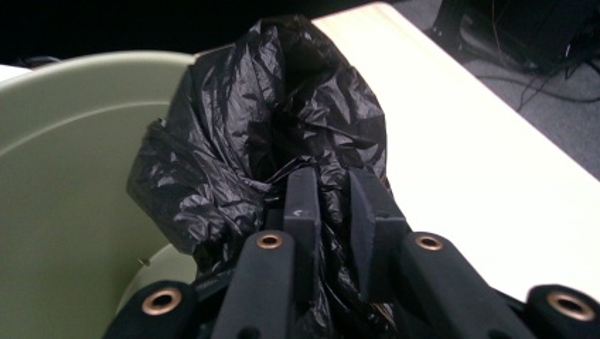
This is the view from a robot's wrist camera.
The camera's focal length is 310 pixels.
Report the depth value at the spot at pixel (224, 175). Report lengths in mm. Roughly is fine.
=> 106 mm
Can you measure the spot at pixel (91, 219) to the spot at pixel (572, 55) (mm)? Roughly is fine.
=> 1823 mm
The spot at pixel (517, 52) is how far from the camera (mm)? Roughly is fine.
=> 1359 mm
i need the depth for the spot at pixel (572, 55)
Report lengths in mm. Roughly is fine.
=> 1335 mm
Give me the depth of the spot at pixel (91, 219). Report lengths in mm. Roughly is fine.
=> 230 mm
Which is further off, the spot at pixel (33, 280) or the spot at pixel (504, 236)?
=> the spot at pixel (504, 236)
